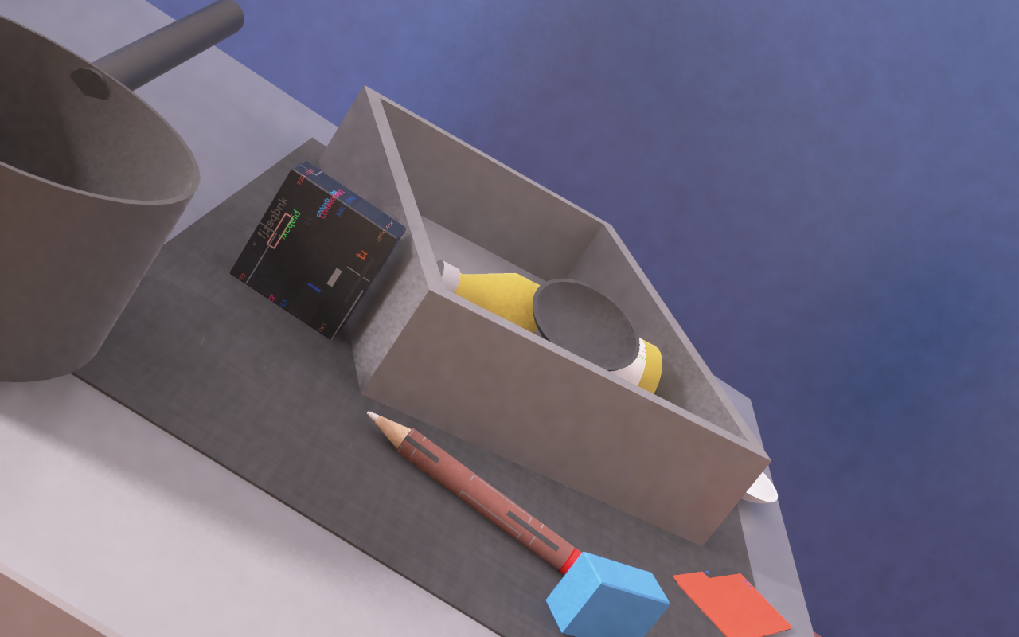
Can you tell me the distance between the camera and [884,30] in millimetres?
2968

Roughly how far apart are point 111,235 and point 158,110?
0.438 meters

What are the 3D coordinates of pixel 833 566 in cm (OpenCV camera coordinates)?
(88.5, 67.7, 333.8)

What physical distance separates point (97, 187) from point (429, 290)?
181 mm

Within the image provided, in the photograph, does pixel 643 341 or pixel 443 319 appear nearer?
pixel 443 319

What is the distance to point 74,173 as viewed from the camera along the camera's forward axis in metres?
0.615

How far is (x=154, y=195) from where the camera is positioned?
23.18 inches

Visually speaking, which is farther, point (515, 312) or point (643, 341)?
point (643, 341)

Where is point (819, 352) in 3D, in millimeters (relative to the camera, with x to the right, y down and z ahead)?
(810, 88, 3194)

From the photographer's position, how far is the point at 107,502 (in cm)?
48.6

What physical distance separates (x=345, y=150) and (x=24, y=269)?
50.1cm

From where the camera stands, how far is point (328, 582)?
1.732 ft

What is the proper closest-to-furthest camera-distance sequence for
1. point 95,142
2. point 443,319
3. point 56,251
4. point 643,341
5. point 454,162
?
point 56,251 < point 95,142 < point 443,319 < point 643,341 < point 454,162

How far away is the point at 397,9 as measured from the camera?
3.136 meters

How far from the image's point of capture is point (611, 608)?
60.5 centimetres

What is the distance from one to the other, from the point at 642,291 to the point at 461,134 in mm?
2268

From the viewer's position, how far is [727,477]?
0.781 metres
